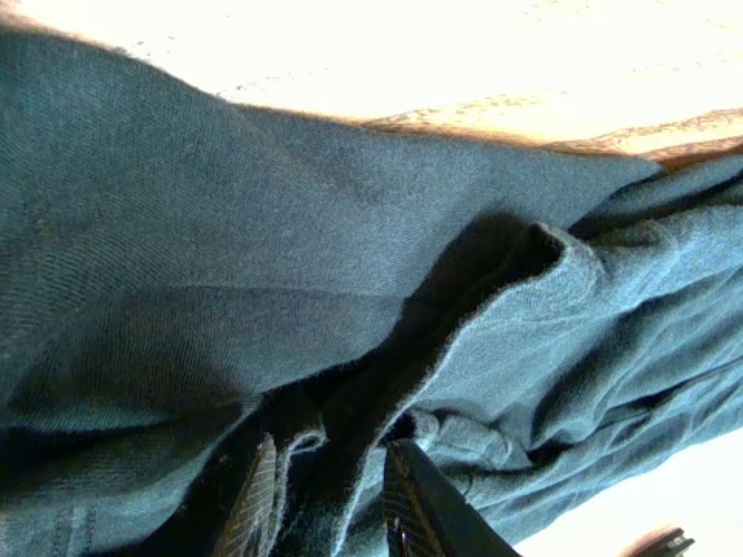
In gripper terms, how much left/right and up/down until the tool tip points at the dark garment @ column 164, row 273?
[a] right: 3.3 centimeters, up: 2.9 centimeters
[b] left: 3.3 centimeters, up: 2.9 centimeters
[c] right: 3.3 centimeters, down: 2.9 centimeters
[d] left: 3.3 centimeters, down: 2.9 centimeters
b
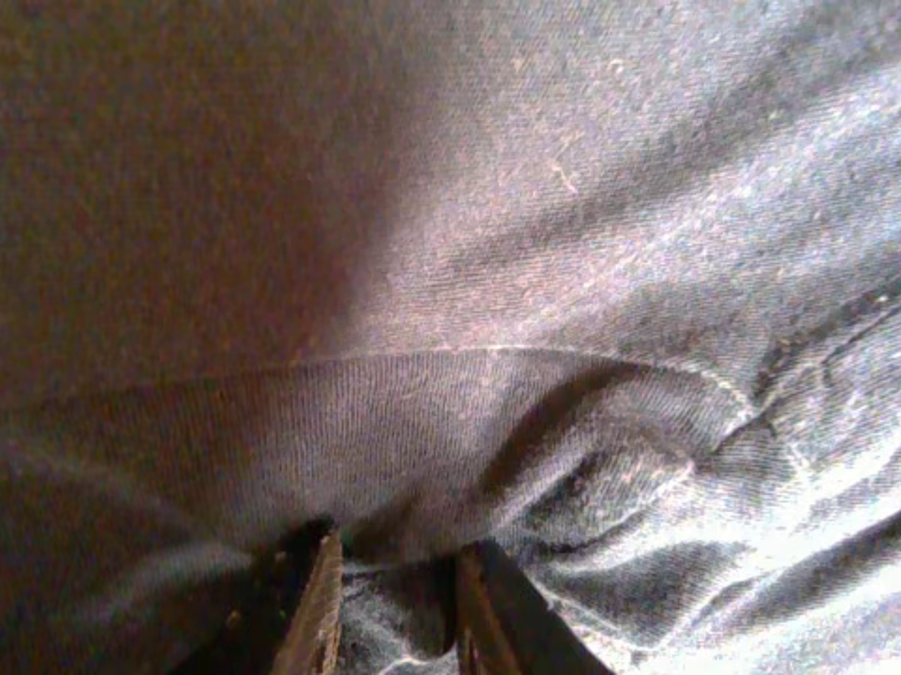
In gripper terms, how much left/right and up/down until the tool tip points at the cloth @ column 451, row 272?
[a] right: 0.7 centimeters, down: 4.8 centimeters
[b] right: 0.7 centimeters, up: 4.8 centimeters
b
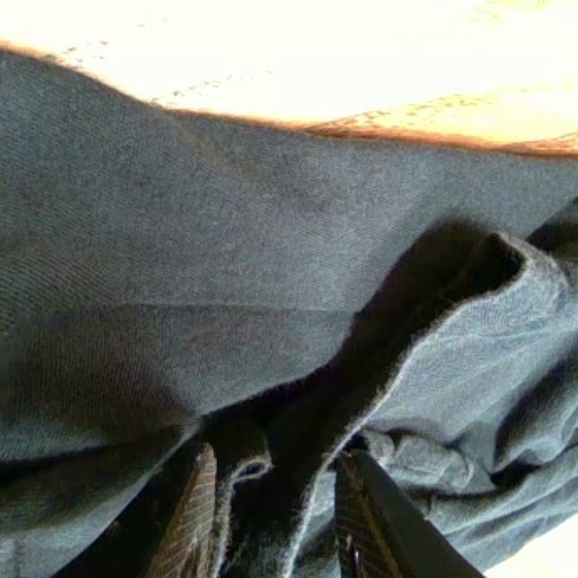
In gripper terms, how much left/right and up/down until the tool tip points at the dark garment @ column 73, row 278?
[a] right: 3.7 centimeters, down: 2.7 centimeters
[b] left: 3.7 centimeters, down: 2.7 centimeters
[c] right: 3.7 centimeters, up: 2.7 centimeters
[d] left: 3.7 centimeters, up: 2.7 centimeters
d
